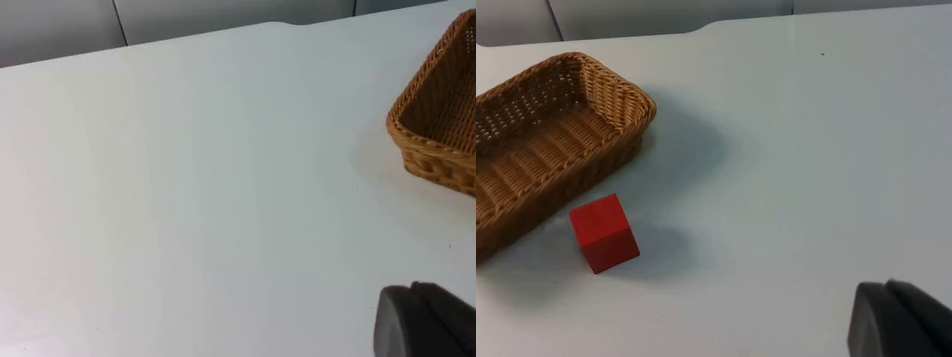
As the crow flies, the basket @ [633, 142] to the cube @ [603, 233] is 142 mm.
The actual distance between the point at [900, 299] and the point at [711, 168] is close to 436 mm.
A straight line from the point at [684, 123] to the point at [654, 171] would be 91 mm long.
